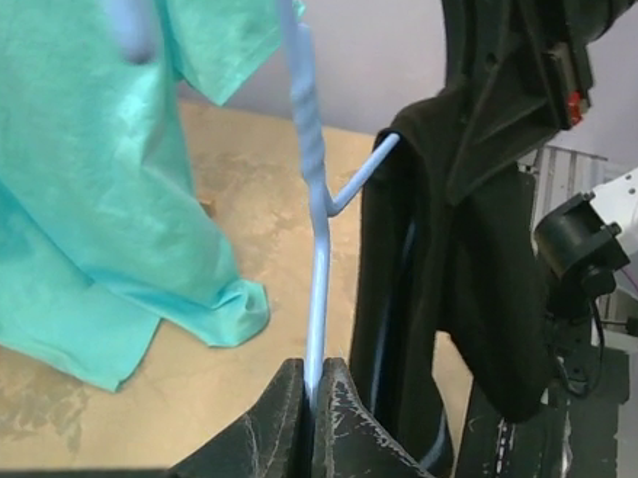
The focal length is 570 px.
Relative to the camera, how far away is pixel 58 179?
0.568 metres

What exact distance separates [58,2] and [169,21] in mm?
88

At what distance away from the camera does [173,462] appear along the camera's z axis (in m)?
0.549

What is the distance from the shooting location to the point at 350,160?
33.93 inches

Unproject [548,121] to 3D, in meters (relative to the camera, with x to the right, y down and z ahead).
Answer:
(0.132, -0.067, 0.322)

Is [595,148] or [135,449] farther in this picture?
[595,148]

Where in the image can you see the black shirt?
(455, 286)

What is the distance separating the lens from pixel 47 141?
1.779 feet

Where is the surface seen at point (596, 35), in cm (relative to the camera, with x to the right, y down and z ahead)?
(15.8, -11.6, 32.0)

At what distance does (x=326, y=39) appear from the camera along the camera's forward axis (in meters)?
0.853

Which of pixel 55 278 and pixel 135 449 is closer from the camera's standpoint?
pixel 135 449

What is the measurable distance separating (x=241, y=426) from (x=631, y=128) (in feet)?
2.772

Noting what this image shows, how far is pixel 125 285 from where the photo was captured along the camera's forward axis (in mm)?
662

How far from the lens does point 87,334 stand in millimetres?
639

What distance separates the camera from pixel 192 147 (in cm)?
88.7

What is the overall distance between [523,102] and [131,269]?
461 mm

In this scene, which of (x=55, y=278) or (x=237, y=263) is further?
(x=237, y=263)

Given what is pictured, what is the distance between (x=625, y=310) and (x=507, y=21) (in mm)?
474
